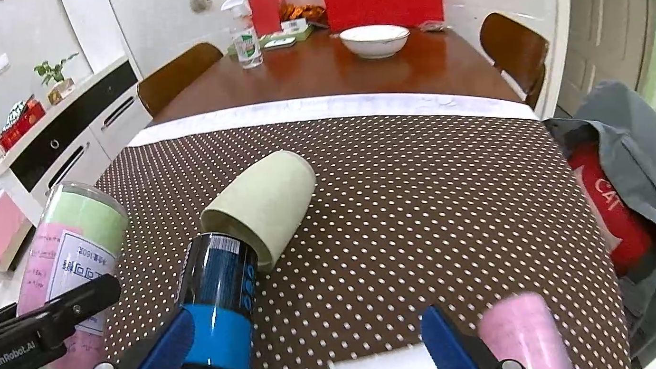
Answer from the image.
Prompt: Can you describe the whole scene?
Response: A table partly covered by a brown cloth with white dots stands in a room, with brown chairs on either side. Several cylindrical items are near the camera, including a pale green cup and a pink and green container. Further back on the bare wood are a bowl, a clear bottle or cup and some red items, and there is a white and black cabinet on the left.

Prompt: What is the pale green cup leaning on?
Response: The pale green cup is leaning on a black and blue cylinder.

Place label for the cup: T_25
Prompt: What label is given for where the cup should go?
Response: T_25

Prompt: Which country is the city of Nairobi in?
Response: Nairobi is in Kenya.

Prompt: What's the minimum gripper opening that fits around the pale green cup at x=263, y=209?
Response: My estimate is 7.1 cm.

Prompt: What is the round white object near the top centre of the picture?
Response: A white bowl

